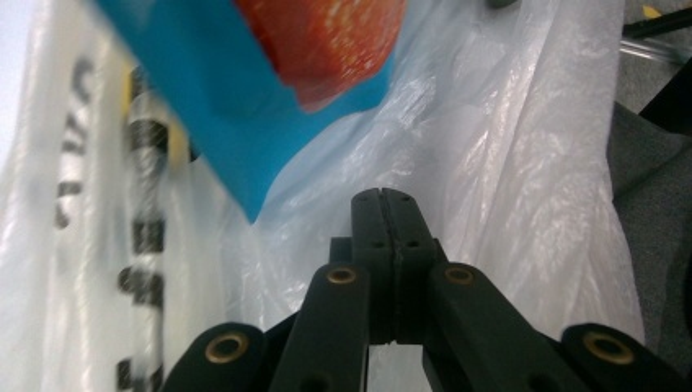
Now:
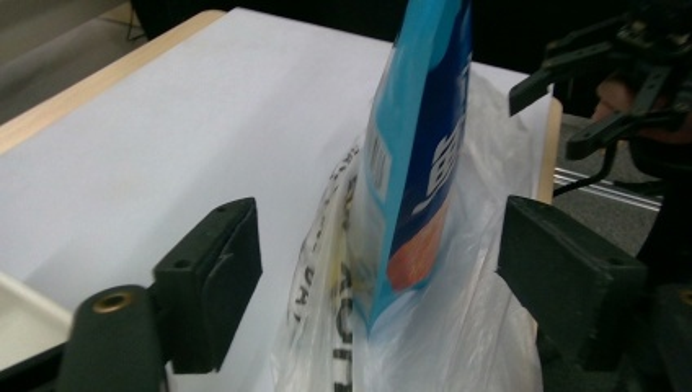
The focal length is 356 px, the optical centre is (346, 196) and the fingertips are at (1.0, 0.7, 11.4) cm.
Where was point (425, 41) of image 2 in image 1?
out of view
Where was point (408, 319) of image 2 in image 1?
[357, 171]
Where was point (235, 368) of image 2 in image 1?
out of view
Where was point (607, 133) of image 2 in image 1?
out of view
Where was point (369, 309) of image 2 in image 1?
[235, 150]
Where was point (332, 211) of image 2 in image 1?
out of view
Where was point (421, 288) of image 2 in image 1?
[373, 107]
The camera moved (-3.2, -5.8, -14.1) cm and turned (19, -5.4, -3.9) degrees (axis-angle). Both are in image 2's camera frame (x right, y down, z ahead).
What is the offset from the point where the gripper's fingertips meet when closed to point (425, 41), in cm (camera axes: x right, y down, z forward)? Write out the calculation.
In image 1: out of view, so can't triangulate
Depth by eye ≈ 11.4 cm
Right of the camera = (x − centre x) × depth / focal length = (425 − 346) × 11.4 / 356 = 2.5 cm
Down from the camera = (y − centre y) × depth / focal length = (41 − 196) × 11.4 / 356 = -5.0 cm
From the fingertips = (right, down, depth) − fingertips = (2.5, -5.0, 11.4) − (1.0, 0.7, 11.4) = (1.5, -5.7, 0.0) cm
Between the fingers? no
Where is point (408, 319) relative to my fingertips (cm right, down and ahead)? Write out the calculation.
In image 1: (357, 171)
Lens distortion: small
Without the rotation = (357, 171) rotated by (-19, 5.4, 3.9) degrees = (390, 294)
Parallax in y = 294 − 319 = -25 px
Pixels from centre = 294 − 196 = 98 px
Depth = (focal length × move down − pixels from centre × move ahead) / parallax = (356 × (-5.8) − 98 × (-14.1)) / (-25) = (-2064.8 − (-1381.8)) / (-25) = -683 / (-25) = 27.3 cm
Right of the camera = (x − centre x) × depth / focal length = (408 − 346) × 27.3 / 356 = 4.8 cm
Down from the camera = (y − centre y) × depth / focal length = (319 − 196) × 27.3 / 356 = 9.4 cm
From the fingertips = (right, down, depth) − fingertips = (4.8, 9.4, 27.3) − (1.0, 0.7, 11.4) = (3.8, 8.7, 15.9) cm
Between the fingers? no
